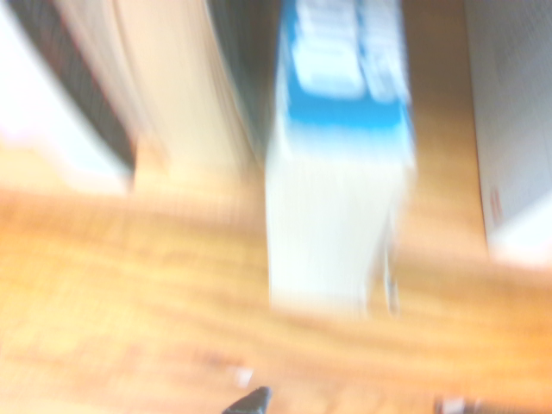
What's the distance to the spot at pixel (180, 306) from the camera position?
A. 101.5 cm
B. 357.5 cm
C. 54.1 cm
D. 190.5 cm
C.
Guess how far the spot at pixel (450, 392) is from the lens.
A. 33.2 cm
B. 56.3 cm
B.
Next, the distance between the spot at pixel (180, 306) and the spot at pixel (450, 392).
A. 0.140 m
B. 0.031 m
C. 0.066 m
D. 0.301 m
D.
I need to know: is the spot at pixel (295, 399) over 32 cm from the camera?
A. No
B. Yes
B.
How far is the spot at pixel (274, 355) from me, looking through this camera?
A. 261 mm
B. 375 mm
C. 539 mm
C.
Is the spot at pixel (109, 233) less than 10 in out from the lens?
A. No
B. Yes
A.
